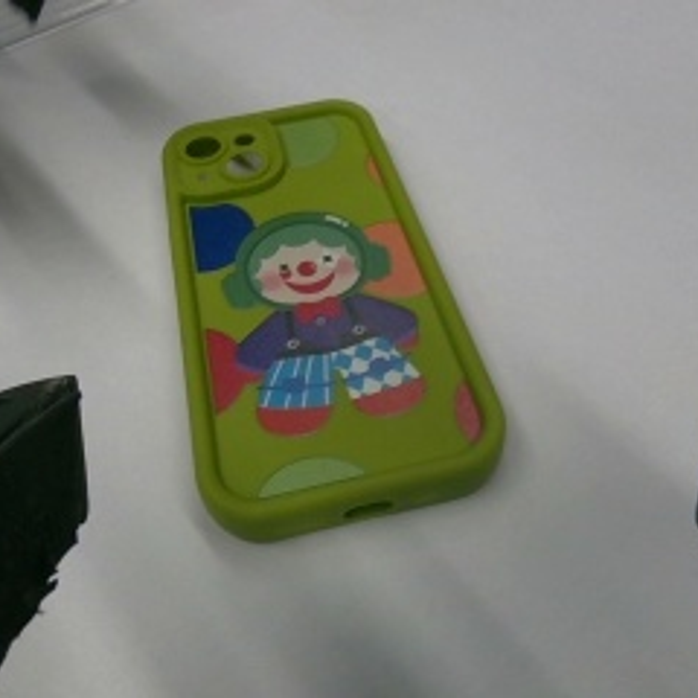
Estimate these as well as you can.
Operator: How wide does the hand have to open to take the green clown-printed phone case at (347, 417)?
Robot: around 2.9 inches
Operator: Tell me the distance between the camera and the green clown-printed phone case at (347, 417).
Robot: around 6.2 inches
